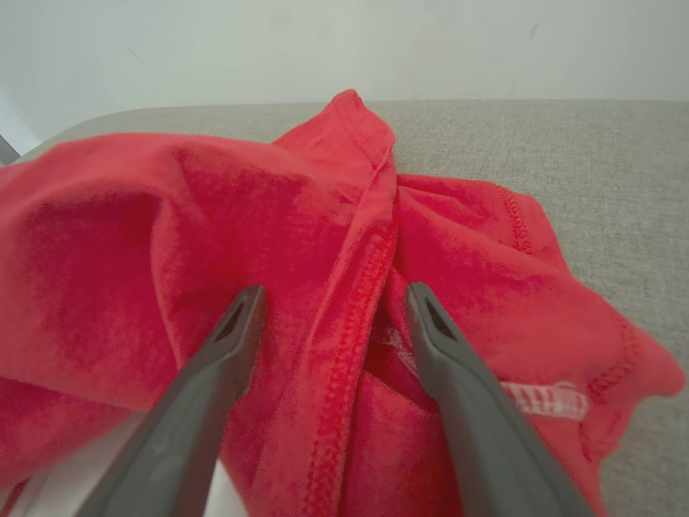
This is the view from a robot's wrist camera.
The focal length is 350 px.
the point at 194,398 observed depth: 7.0cm.
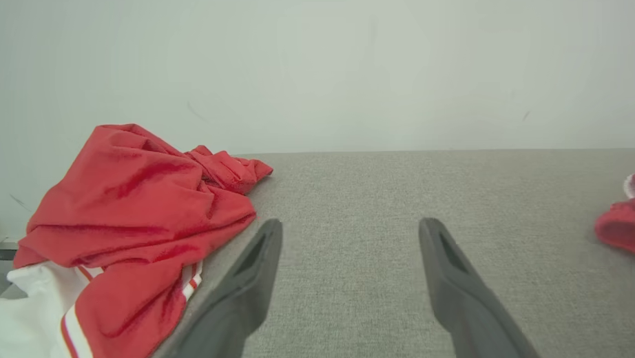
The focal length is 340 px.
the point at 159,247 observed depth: 23.7cm.
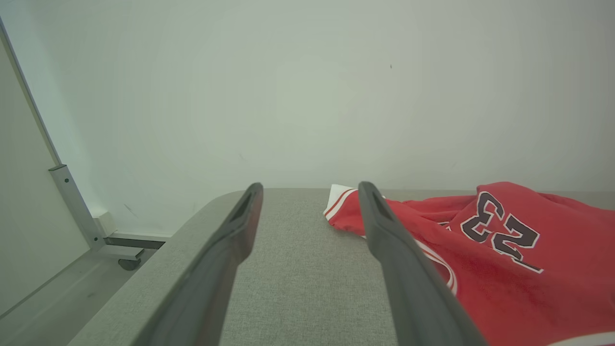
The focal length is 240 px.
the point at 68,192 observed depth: 65.5cm.
